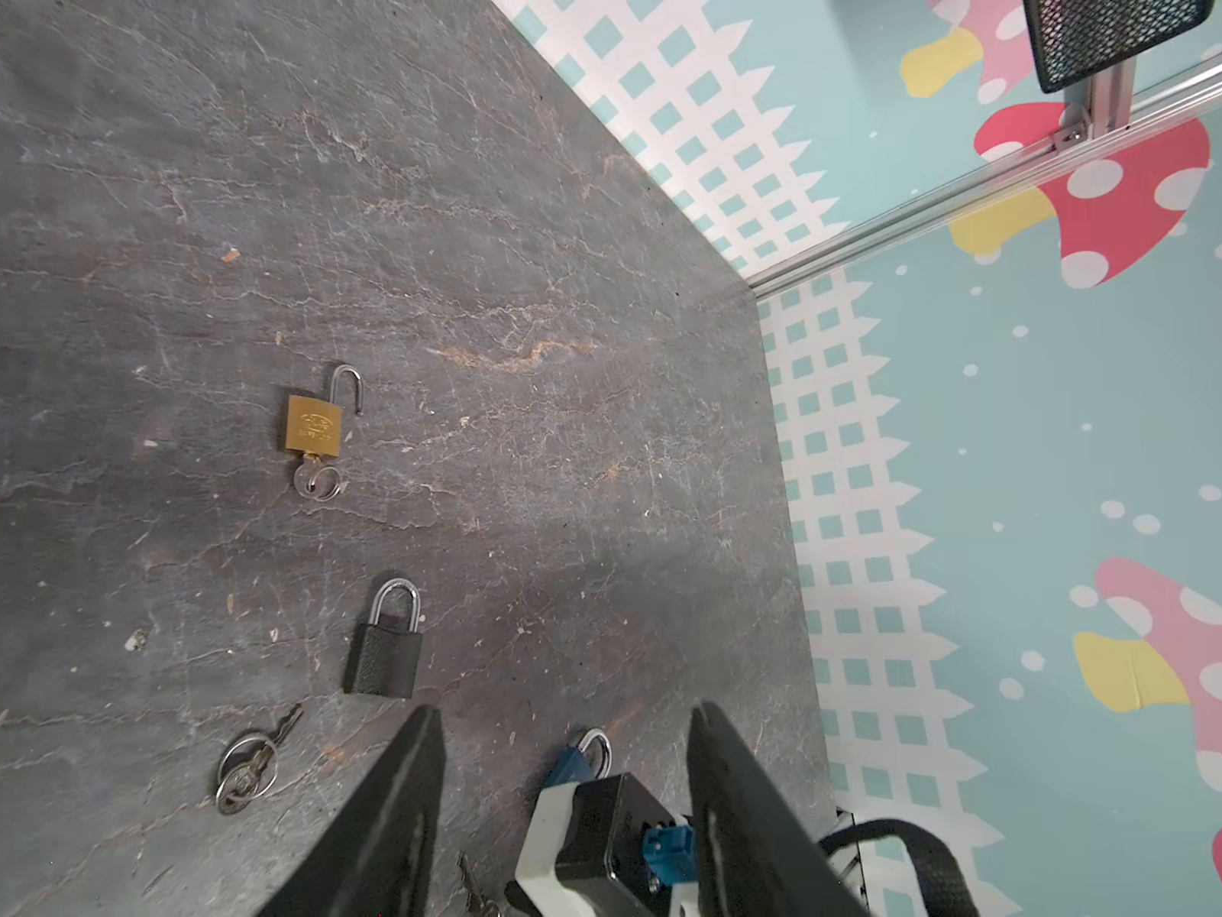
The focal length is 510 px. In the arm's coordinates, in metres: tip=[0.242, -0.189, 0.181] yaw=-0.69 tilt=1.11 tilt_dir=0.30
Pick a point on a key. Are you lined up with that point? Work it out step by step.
Key: pixel (240, 781)
Going straight down, the gripper lands at: (228, 701)
Error right in the image ≈ 0.010 m
Error up in the image ≈ -0.026 m
Image right, in the arm's axes = (cos(yaw), sin(yaw)) = (cos(-0.69), sin(-0.69)) = (0.771, -0.637)
Image up, in the arm's axes = (-sin(yaw), cos(yaw)) = (0.637, 0.771)
Move = error right × image right + error up × image up = 0.010 × (0.771, -0.637) + (-0.026) × (0.637, 0.771) = (-0.009, -0.026) m
Target = tip + move = (0.242, -0.189) + (-0.009, -0.026) = (0.233, -0.215) m
Length of the move = √((-0.009)² + (-0.026)²) = 0.028 m
Lined up (within 0.02 m)? 0.028 ≥ 0.02, so no
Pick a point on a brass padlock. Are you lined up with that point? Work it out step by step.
Brass padlock: pixel (316, 418)
Going straight down, the gripper lands at: (228, 701)
Error right in the image ≈ 0.009 m
Error up in the image ≈ 0.113 m
Image right, in the arm's axes = (cos(yaw), sin(yaw)) = (cos(-0.69), sin(-0.69)) = (0.771, -0.637)
Image up, in the arm's axes = (-sin(yaw), cos(yaw)) = (0.637, 0.771)
Move = error right × image right + error up × image up = 0.009 × (0.771, -0.637) + 0.113 × (0.637, 0.771) = (0.079, 0.081) m
Target = tip + move = (0.242, -0.189) + (0.079, 0.081) = (0.321, -0.108) m
Length of the move = √(0.079² + 0.081²) = 0.113 m
Lined up (within 0.02 m)? 0.113 ≥ 0.02, so no
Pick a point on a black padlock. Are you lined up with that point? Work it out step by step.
Black padlock: pixel (387, 651)
Going straight down, the gripper lands at: (228, 701)
Error right in the image ≈ 0.059 m
Error up in the image ≈ 0.018 m
Image right, in the arm's axes = (cos(yaw), sin(yaw)) = (cos(-0.69), sin(-0.69)) = (0.771, -0.637)
Image up, in the arm's axes = (-sin(yaw), cos(yaw)) = (0.637, 0.771)
Move = error right × image right + error up × image up = 0.059 × (0.771, -0.637) + 0.018 × (0.637, 0.771) = (0.057, -0.024) m
Target = tip + move = (0.242, -0.189) + (0.057, -0.024) = (0.299, -0.213) m
Length of the move = √(0.057² + (-0.024)²) = 0.062 m
Lined up (within 0.02 m)? 0.062 ≥ 0.02, so no
